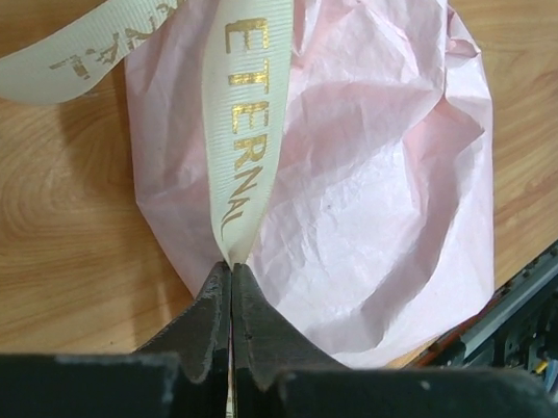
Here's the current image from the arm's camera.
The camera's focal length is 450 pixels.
3D distance between pixel (46, 289) and pixel (453, 407): 13.8 cm
pixel (66, 137) / pixel (391, 183) distance: 10.7 cm
pixel (67, 383) distance from viewpoint: 3.1 cm
pixel (453, 407) range from camera: 3.3 cm
range pixel (67, 383) to pixel (320, 298): 13.0 cm
pixel (416, 81) distance to camera: 15.3 cm
